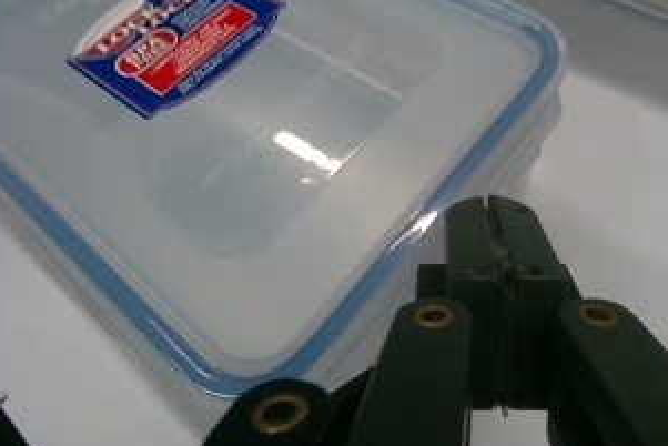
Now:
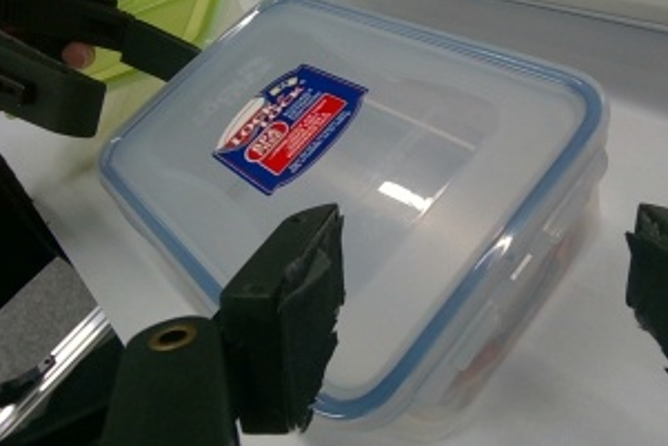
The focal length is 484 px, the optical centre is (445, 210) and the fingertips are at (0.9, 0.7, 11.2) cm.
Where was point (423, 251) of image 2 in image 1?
[330, 221]
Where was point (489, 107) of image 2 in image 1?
[430, 41]
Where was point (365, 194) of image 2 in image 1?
[265, 138]
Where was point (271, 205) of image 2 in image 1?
[151, 132]
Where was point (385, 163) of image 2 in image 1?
[293, 101]
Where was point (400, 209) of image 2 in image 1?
[306, 165]
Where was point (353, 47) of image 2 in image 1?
out of view
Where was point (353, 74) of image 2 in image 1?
out of view
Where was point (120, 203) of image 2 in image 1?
out of view
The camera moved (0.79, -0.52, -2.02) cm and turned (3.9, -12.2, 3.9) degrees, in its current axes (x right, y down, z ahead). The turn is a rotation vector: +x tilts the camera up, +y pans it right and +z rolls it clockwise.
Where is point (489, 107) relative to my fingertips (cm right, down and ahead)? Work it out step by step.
Same point in image 1: (430, 41)
Lens distortion: small
Corrected for the turn = (430, 41) rotated by (-3.9, 12.2, -3.9) degrees = (523, 73)
Disparity in x = 523 - 489 = 34 px
Pixels from centre = 523 - 445 = 78 px
Depth = (focal length * move right - pixels from centre * move ahead) / disparity = (484 * 0.79 - 78 * (-2.02)) / 34 = (382.36 - (-157.56)) / 34 = 539.92 / 34 = 15.9 cm
Right of the camera = (x - centre x) * depth / focal length = (489 - 445) * 15.9 / 484 = 1.4 cm
Down from the camera = (y - centre y) * depth / focal length = (107 - 210) * 15.9 / 484 = -3.4 cm
From the fingertips = (right, down, depth) - fingertips = (1.4, -3.4, 15.9) - (0.9, 0.7, 11.2) = (0.5, -4.1, 4.7) cm
Between the fingers? no
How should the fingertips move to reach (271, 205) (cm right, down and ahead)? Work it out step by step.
Same point in image 1: (151, 132)
Lens distortion: small
Corrected for the turn = (151, 132) rotated by (-3.9, 12.2, -3.9) degrees = (276, 186)
Disparity in y = 186 - 205 = -19 px
Pixels from centre = 186 - 210 = -24 px
Depth = (focal length * move down - pixels from centre * move ahead) / disparity = (484 * (-0.52) - (-24) * (-2.02)) / (-19) = (-251.68 - 48.48) / (-19) = -300.16 / (-19) = 15.8 cm
Right of the camera = (x - centre x) * depth / focal length = (271 - 445) * 15.8 / 484 = -5.7 cm
Down from the camera = (y - centre y) * depth / focal length = (205 - 210) * 15.8 / 484 = -0.2 cm
From the fingertips = (right, down, depth) - fingertips = (-5.7, -0.2, 15.8) - (0.9, 0.7, 11.2) = (-6.6, -0.9, 4.6) cm
Between the fingers? no
